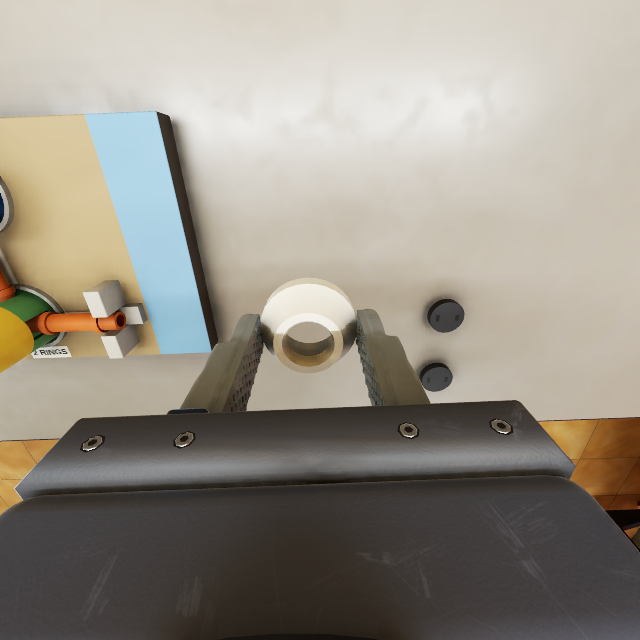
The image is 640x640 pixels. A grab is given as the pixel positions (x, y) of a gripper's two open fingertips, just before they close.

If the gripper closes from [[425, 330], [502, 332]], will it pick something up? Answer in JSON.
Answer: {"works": false, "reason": "slips"}

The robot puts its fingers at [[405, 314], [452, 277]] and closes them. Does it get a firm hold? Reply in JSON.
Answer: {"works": false, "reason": "slips"}

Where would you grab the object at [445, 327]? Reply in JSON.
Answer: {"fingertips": [[419, 329], [466, 294]]}

